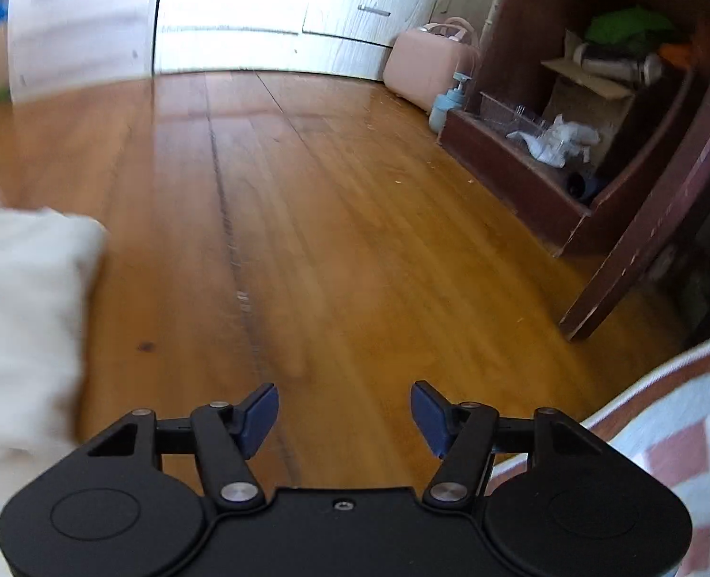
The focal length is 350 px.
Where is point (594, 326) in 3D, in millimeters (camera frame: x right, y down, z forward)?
(261, 37, 321)

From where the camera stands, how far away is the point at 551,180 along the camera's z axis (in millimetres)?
463

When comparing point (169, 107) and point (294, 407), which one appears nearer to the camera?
point (294, 407)

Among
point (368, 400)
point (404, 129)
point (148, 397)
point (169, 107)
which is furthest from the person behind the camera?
point (404, 129)

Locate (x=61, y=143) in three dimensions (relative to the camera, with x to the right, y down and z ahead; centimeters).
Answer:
(-46.9, -24.7, 39.0)

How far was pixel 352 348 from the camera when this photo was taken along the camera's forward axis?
26.2cm

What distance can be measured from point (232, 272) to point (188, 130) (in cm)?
33.3

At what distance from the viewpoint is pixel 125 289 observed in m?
0.246

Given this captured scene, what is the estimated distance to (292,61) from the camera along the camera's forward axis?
845 millimetres

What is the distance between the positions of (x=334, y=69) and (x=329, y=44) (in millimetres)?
83

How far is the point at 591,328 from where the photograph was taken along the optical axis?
0.324 m

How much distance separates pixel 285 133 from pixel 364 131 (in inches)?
6.17

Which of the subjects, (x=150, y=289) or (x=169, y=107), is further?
(x=169, y=107)

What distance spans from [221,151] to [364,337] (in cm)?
33.7

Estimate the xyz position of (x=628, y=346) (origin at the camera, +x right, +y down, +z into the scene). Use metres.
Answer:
(0.361, 0.069, 0.361)

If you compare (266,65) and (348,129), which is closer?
(348,129)

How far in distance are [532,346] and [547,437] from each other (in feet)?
0.897

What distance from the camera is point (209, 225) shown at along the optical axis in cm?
32.3

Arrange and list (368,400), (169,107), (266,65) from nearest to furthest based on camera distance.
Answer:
1. (368,400)
2. (169,107)
3. (266,65)

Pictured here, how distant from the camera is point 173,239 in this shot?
297mm

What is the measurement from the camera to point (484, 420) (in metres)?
0.082

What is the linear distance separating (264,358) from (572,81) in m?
0.807

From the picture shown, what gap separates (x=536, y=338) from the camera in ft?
1.059
